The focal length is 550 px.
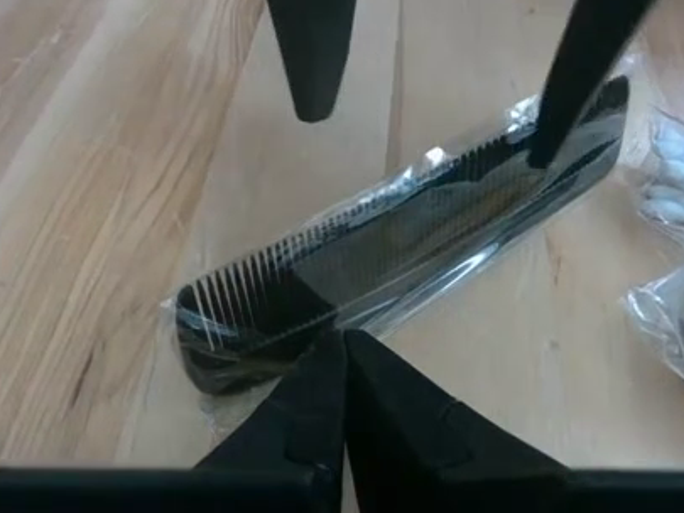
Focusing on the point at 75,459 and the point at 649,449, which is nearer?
the point at 75,459

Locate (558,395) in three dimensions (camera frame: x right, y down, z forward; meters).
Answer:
(0.046, 0.030, 0.120)

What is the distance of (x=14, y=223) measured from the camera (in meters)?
0.11

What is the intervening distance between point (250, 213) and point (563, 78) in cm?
6.9

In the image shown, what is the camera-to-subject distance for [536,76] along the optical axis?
17.6 cm

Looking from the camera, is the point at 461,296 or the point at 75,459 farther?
the point at 461,296

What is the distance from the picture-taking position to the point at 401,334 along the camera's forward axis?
0.390 ft

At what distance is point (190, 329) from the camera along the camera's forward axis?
102 millimetres

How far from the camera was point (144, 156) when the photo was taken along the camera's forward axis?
0.13 meters

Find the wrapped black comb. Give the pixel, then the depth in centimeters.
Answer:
[406, 250], 11.9 centimeters

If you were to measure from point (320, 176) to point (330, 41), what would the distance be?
0.103 ft

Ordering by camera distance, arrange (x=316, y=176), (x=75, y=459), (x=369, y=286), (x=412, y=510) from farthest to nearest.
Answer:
(x=316, y=176), (x=369, y=286), (x=75, y=459), (x=412, y=510)

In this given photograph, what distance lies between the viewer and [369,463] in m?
0.08

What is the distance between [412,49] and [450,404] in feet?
0.41

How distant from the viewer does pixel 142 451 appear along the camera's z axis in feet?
0.31

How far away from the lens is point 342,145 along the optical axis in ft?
0.47

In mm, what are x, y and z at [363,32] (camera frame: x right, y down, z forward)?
(7, -69, 169)

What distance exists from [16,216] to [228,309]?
52 mm
